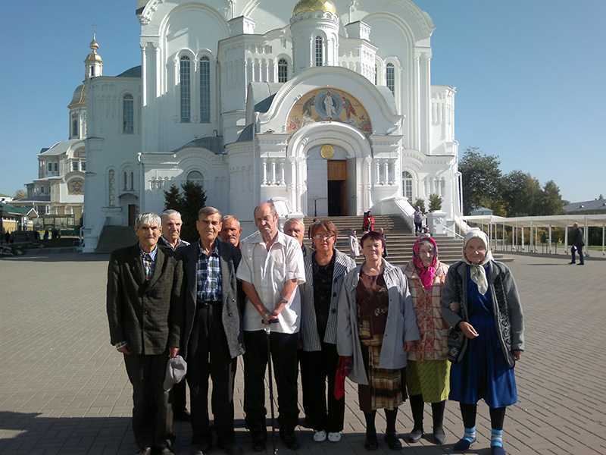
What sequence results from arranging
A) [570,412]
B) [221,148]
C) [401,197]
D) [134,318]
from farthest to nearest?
[221,148] → [401,197] → [570,412] → [134,318]

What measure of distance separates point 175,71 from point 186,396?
28.5 metres

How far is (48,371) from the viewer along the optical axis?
752cm

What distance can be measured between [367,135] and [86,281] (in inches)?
543

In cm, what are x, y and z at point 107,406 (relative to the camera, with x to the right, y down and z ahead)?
(-211, 193, 611)

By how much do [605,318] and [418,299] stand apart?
24.7 feet

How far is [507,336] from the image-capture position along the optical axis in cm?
483

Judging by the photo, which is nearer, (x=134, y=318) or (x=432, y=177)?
(x=134, y=318)

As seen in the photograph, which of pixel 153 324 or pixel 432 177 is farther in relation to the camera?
pixel 432 177

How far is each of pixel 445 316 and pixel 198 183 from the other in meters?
26.9

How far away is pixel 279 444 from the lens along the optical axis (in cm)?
513

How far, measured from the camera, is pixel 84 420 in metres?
5.66

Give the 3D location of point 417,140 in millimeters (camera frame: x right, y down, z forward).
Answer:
(6774, -5154, 33500)

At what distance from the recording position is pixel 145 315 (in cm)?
486

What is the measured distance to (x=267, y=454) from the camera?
4.91m

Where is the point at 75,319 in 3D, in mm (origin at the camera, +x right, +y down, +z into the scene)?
(-4561, 1844, 11297)

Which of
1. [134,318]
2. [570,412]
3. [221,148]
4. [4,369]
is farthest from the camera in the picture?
[221,148]

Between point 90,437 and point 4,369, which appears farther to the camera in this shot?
point 4,369

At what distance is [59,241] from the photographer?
150 ft

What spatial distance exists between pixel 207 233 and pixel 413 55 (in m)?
31.1

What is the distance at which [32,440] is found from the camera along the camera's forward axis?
16.9ft

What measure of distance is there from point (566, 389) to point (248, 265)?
4089 mm

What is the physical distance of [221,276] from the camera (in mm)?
4992
